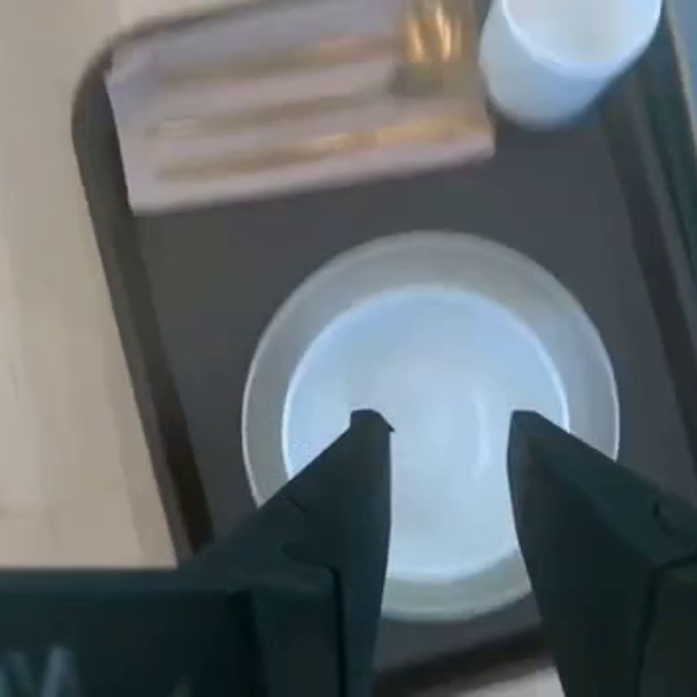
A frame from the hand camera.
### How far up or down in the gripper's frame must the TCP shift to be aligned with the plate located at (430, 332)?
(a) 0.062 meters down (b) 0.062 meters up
a

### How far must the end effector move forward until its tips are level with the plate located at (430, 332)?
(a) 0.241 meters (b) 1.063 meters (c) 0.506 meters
a

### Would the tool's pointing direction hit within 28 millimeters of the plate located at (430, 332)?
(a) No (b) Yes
a

